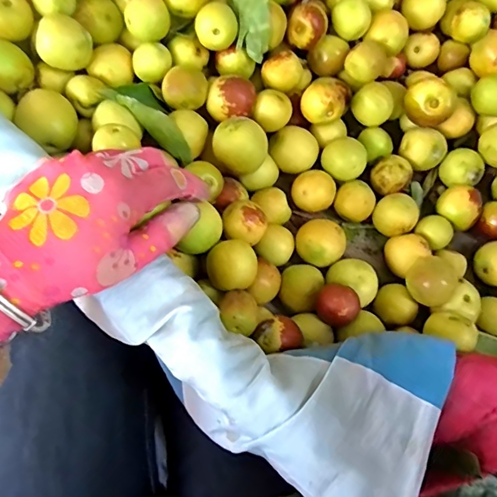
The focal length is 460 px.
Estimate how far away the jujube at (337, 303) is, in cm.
32.8
